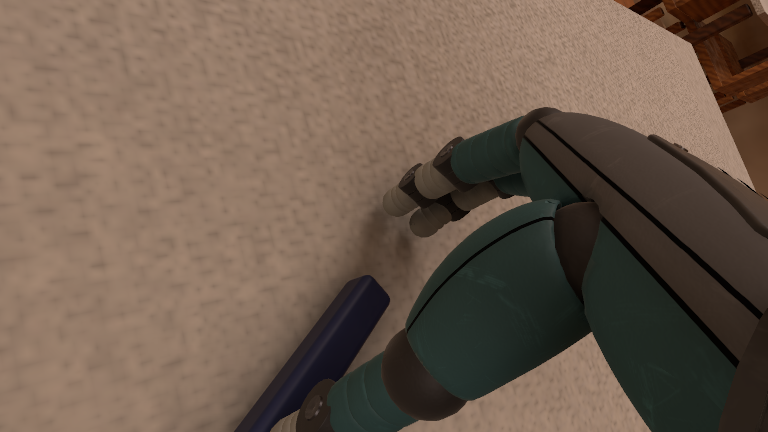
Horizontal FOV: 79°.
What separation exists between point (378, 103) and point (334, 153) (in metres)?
0.040

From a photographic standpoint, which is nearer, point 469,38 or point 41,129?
point 41,129

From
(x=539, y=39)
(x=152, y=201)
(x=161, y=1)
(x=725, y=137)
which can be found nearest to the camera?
(x=152, y=201)

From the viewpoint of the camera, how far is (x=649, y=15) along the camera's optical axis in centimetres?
239.2

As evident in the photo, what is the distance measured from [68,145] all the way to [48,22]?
0.037m

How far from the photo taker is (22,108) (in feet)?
0.392

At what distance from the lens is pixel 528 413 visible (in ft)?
0.682

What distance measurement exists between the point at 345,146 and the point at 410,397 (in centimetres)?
12.0

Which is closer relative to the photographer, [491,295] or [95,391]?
[491,295]

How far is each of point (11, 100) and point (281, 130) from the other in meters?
0.077

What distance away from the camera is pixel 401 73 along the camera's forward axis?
0.745 feet

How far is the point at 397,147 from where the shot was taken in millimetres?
208

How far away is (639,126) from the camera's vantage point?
1.433 ft

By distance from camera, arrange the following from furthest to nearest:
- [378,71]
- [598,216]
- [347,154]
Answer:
[378,71]
[347,154]
[598,216]

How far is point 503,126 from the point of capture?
12.7cm

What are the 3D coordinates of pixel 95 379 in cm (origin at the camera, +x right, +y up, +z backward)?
(-6.9, -3.9, -11.2)

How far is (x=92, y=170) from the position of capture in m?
0.125

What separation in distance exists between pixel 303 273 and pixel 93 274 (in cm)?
6.1

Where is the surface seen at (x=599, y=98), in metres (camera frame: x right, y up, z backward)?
(0.180, 0.098, -0.392)

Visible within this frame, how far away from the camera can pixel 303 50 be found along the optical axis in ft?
0.622

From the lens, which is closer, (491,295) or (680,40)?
(491,295)

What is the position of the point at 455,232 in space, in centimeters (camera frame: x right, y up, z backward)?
(3.3, -0.8, -21.5)

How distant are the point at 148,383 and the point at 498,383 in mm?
88
